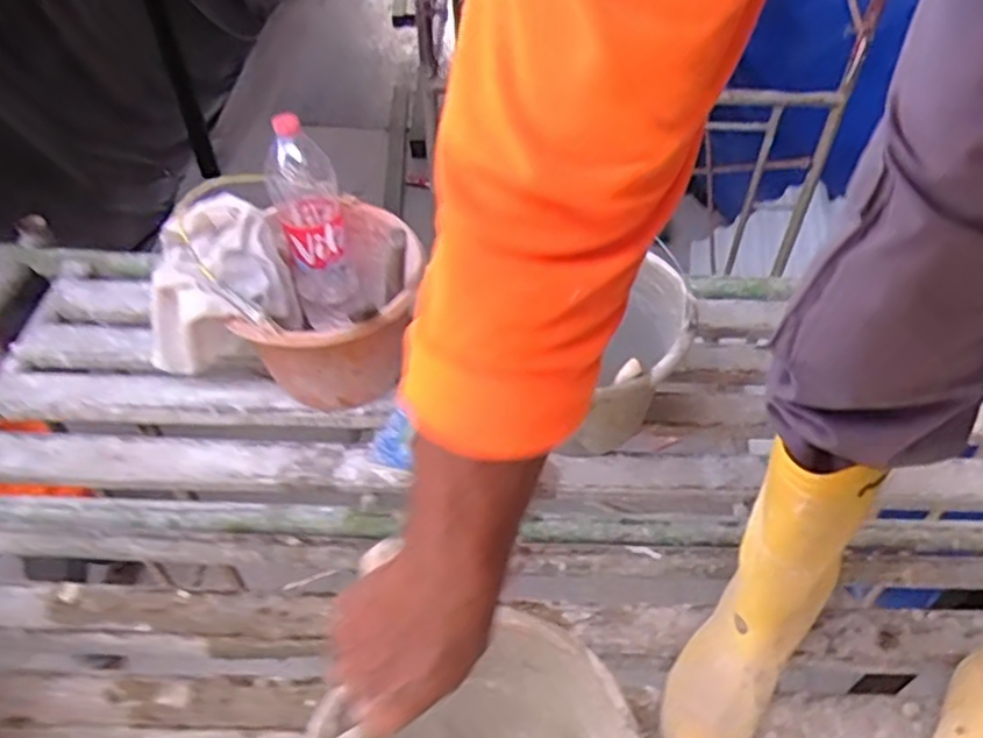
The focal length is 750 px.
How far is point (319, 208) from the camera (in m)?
0.979
